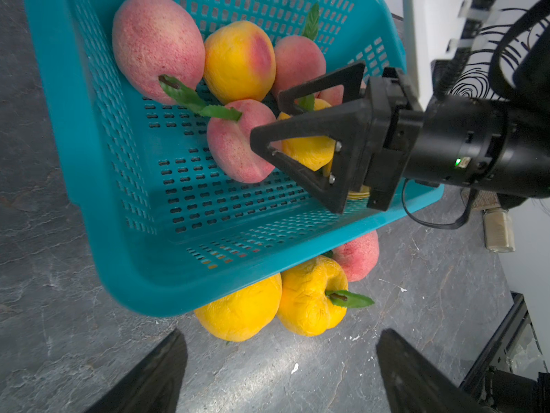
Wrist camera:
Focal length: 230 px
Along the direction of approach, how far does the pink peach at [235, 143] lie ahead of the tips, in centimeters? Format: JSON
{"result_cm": 13.8}
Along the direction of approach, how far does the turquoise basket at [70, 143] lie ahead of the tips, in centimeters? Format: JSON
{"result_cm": 4.8}
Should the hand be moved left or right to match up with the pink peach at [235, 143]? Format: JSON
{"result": "left"}
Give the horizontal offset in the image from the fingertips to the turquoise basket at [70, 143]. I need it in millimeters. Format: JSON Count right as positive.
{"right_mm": -99}
